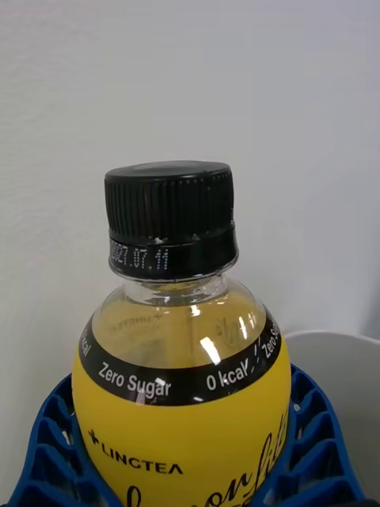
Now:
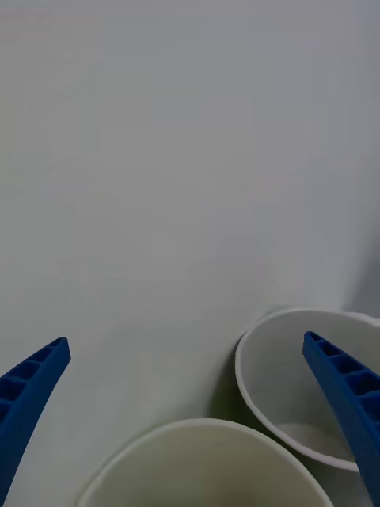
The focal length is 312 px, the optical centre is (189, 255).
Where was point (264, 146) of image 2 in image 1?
[287, 155]
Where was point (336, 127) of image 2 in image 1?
[360, 144]
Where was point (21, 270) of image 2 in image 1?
[12, 265]
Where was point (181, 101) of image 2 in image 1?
[204, 97]
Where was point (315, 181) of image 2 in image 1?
[338, 199]
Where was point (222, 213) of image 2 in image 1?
[240, 223]
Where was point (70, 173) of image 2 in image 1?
[77, 159]
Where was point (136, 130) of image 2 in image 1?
[154, 121]
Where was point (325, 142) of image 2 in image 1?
[350, 160]
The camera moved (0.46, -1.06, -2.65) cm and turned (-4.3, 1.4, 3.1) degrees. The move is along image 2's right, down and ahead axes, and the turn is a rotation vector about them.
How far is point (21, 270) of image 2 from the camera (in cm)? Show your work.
Match in image 1: (12, 265)
Lens distortion: small
Corrected for the turn = (12, 265) rotated by (4.3, -1.4, -3.1) degrees = (2, 251)
Disparity in x = 2 − 21 = -19 px
Pixels from centre = 2 − 189 = -187 px
Depth = (focal length × move right − pixels from centre × move ahead) / disparity = (312 × 0.46 − (-187) × (-2.65)) / (-19) = (143.52 − 495.55) / (-19) = -352.03 / (-19) = 18.5 cm
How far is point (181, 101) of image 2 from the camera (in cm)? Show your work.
Match in image 1: (204, 97)
Lens distortion: small
Corrected for the turn = (204, 97) rotated by (4.3, -1.4, -3.1) degrees = (187, 66)
Disparity in y = 66 − 101 = -35 px
Pixels from centre = 66 − 255 = -189 px
Depth = (focal length × move down − pixels from centre × move ahead) / disparity = (312 × (-1.06) − (-189) × (-2.65)) / (-35) = (-330.72 − 500.85) / (-35) = -831.57 / (-35) = 23.8 cm
